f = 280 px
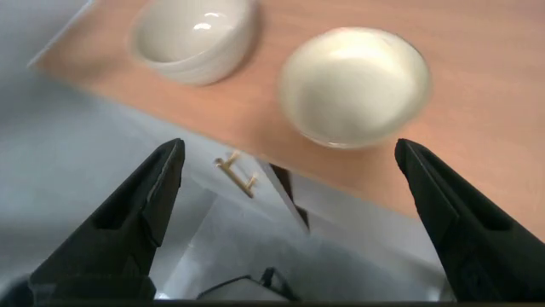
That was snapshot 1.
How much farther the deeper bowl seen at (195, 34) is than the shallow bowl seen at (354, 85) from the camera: 59 millimeters.
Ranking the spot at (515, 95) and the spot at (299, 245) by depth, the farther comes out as the spot at (299, 245).
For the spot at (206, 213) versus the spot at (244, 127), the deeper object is the spot at (206, 213).
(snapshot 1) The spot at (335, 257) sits 920 millimeters from the camera.
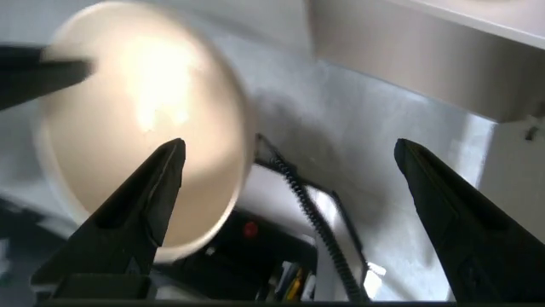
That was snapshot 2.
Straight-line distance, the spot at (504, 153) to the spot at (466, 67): 170 millimeters.
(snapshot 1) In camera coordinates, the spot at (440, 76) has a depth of 296 millimeters.
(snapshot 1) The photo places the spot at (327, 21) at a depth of 387 millimeters.
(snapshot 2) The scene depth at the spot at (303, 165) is 735 millimeters.
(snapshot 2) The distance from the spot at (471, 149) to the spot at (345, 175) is 278 millimeters.
